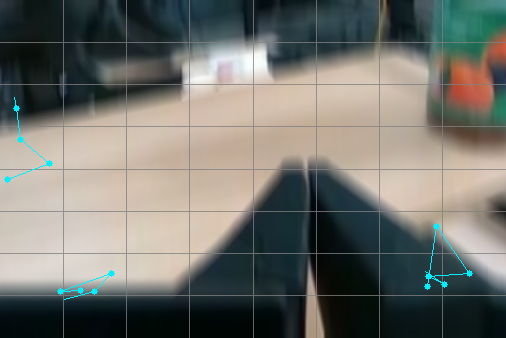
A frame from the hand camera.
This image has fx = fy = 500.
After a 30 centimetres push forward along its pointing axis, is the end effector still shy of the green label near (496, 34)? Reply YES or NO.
NO
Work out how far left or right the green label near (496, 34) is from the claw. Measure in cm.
right by 10.9 centimetres
